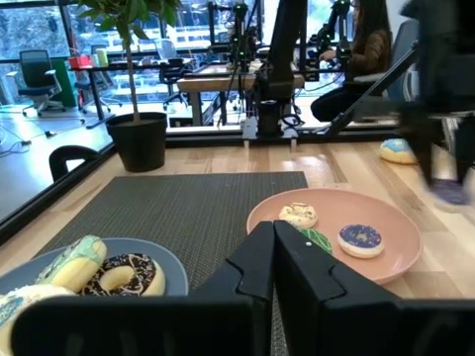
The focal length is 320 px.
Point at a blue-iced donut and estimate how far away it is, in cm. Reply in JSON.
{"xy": [360, 243], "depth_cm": 33.5}
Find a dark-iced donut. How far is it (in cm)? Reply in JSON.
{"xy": [130, 275], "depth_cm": 28.0}
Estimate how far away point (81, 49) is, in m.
3.754
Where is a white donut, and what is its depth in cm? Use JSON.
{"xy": [297, 213], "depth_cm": 38.7}
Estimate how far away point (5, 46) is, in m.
3.795
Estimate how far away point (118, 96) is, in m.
3.859
